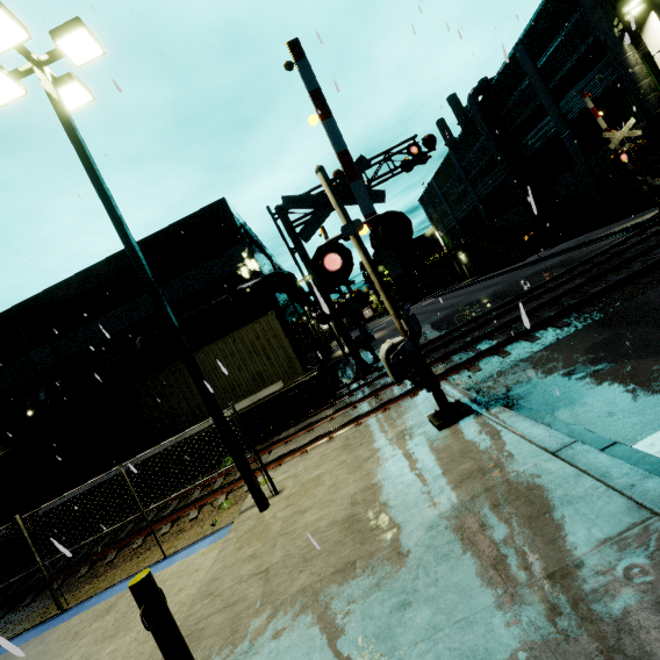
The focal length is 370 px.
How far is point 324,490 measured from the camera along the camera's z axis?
6.56m

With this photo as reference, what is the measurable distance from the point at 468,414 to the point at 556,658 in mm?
4340

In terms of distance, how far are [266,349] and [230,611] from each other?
985cm

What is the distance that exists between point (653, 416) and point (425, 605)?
11.5 ft

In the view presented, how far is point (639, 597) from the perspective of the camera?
235cm

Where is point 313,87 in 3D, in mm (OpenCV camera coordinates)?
(-316, -4528, 6833)

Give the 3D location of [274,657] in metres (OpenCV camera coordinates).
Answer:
(-0.50, 2.97, 3.47)

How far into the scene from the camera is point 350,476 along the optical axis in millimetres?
6570

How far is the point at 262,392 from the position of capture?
45.3 ft

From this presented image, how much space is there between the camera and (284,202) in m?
7.00

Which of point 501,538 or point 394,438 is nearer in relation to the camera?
point 501,538

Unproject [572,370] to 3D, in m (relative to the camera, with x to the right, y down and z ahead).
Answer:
(4.45, 0.72, 6.79)

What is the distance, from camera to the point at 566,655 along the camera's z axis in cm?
226

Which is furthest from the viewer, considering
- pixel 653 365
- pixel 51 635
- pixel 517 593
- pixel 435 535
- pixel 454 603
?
pixel 51 635

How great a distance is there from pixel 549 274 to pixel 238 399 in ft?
57.2

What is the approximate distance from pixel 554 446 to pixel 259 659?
3.75 meters

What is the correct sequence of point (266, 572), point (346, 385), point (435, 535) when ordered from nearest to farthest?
point (435, 535)
point (266, 572)
point (346, 385)

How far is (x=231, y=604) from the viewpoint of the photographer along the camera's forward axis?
4.65m

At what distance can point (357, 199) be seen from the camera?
268 inches

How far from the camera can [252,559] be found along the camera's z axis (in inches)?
216

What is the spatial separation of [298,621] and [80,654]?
168 inches

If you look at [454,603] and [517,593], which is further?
[454,603]

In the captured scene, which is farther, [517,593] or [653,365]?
[653,365]
